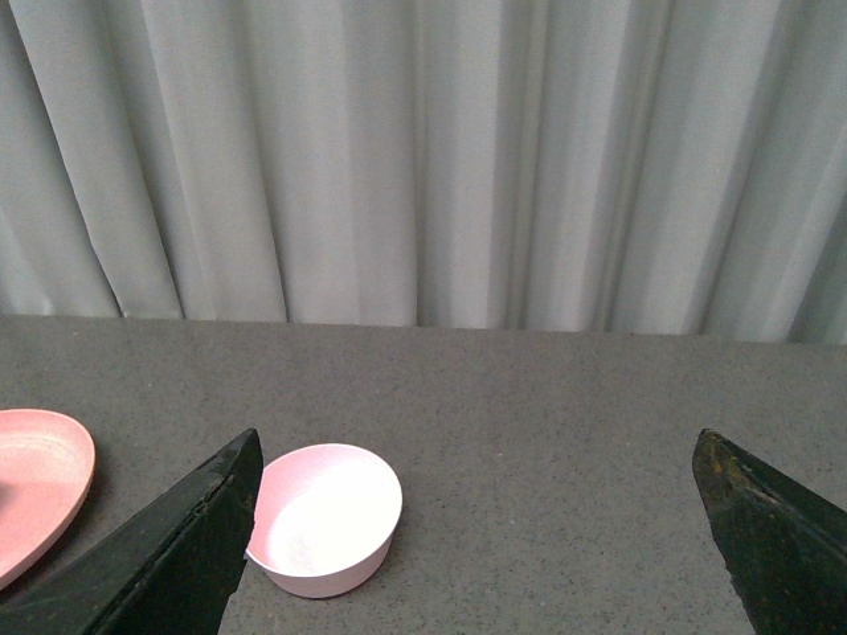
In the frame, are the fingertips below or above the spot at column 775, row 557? above
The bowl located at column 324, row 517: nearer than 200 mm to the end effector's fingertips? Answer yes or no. no
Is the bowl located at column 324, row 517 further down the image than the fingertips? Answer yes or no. yes
